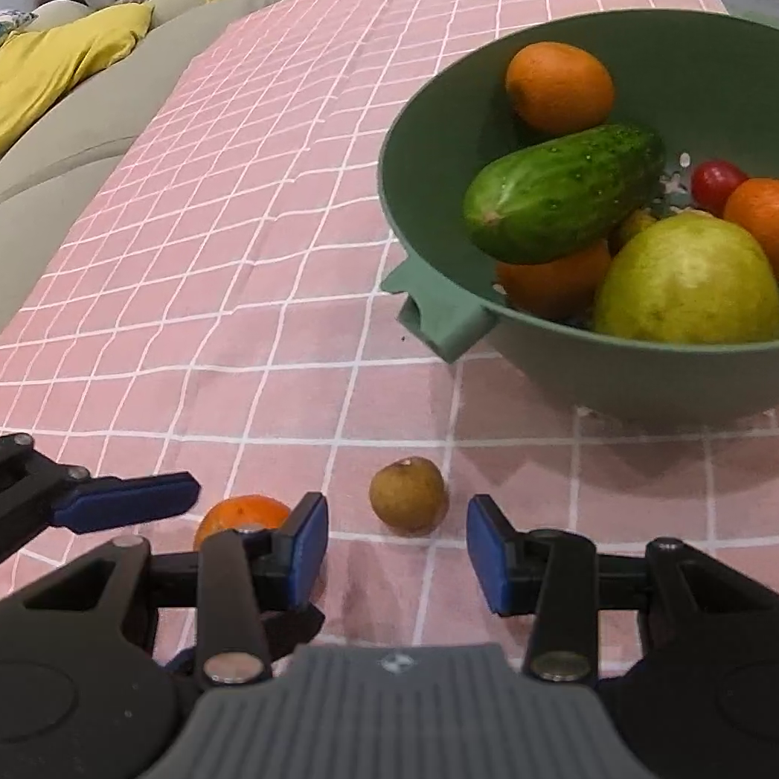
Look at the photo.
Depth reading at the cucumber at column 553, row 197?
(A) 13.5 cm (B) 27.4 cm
(A)
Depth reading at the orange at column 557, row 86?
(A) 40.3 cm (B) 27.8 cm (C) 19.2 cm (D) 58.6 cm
(C)
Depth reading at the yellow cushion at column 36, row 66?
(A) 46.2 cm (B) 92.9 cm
(B)
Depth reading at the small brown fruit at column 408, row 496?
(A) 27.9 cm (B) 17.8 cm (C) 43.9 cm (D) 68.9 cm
(B)
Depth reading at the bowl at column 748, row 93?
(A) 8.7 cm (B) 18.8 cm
(B)
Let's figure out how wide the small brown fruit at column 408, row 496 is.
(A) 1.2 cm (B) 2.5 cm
(B)
